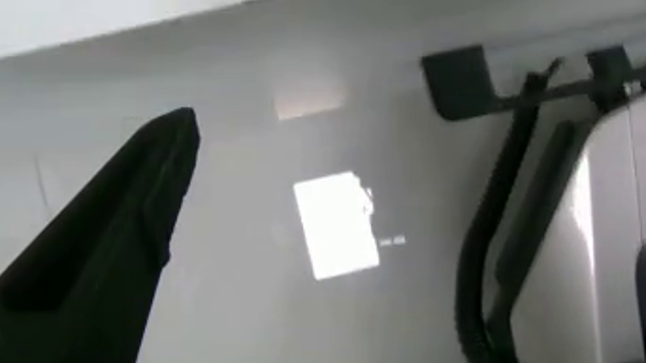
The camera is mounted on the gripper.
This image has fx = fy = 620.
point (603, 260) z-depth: 41.4 cm
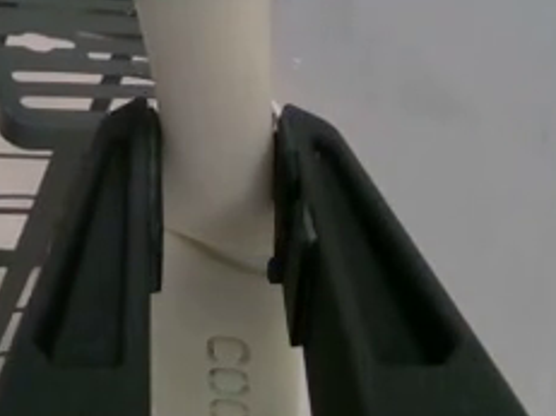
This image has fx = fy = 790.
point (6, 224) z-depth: 50.9 cm
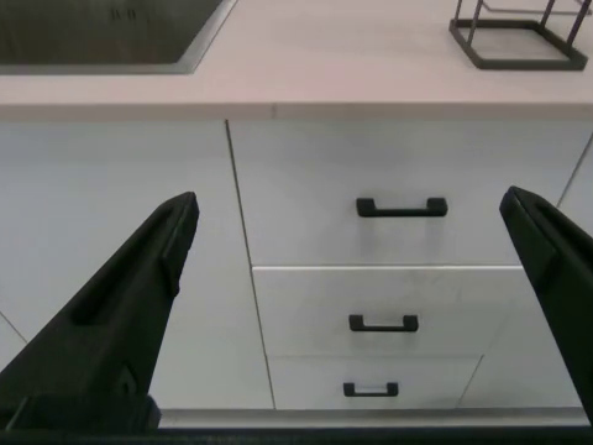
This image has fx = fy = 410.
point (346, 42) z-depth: 46.6 cm
